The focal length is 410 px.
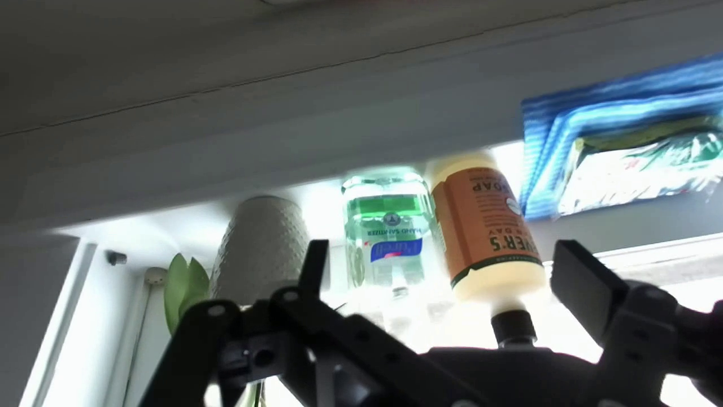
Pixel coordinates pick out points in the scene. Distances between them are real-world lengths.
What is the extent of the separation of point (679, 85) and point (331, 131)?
0.885 ft

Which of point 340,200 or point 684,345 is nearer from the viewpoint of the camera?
point 684,345

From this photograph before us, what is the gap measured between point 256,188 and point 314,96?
5.48 inches

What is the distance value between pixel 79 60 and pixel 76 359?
0.361m

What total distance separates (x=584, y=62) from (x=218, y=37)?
15.76 inches

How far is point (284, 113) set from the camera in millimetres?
419

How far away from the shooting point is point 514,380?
0.086 m

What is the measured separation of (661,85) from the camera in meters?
0.299

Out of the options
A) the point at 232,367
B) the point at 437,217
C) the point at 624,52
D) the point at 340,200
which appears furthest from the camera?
the point at 624,52

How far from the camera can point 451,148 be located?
0.335 meters

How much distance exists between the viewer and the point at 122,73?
484 mm

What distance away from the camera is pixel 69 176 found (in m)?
0.414

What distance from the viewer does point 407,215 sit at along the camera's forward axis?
0.989ft

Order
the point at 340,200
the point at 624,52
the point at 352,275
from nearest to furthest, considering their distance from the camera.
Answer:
the point at 352,275, the point at 340,200, the point at 624,52

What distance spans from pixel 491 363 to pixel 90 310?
0.375 meters

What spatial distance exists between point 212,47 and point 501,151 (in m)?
0.354

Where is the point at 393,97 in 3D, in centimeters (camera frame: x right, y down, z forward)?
(2.9, -10.6, 40.6)

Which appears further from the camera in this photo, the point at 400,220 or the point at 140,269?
the point at 140,269

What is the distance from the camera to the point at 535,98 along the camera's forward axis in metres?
0.316

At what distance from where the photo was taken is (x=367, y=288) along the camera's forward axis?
28.1 cm

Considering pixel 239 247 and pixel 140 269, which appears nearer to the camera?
pixel 239 247

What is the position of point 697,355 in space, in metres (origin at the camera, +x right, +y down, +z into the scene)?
(0.090, 0.040, 0.112)

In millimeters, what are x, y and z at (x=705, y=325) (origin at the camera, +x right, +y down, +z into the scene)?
(91, 32, 110)
